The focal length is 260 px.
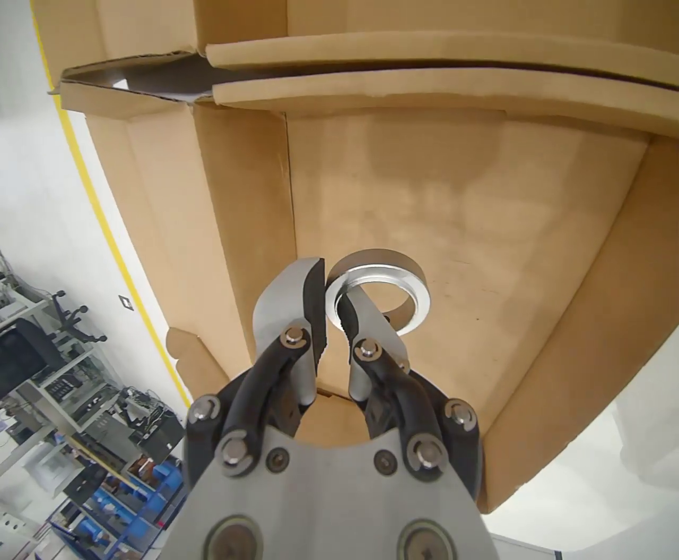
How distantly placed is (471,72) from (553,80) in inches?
0.98

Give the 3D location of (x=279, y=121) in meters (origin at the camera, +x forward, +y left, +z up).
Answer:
(0.163, 0.034, 0.106)

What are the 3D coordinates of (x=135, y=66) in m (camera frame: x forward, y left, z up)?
(0.106, 0.089, 0.099)

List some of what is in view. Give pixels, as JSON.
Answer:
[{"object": "steel ring", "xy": [385, 260]}]

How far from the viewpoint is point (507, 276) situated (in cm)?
16.6

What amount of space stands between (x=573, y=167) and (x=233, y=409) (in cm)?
19.1

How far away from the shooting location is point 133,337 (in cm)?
217.1

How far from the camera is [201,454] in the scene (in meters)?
0.063

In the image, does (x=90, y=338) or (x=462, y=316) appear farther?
(x=90, y=338)

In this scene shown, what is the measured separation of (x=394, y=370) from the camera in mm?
81

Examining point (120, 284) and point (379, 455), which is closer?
point (379, 455)

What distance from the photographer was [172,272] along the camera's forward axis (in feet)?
1.141

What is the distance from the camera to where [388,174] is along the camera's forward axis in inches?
6.37

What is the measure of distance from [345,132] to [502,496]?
312 millimetres

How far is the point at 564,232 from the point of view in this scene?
0.465 feet

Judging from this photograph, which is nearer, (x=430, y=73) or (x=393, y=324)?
(x=430, y=73)

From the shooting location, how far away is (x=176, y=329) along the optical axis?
423 millimetres

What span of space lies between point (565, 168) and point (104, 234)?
2136 millimetres
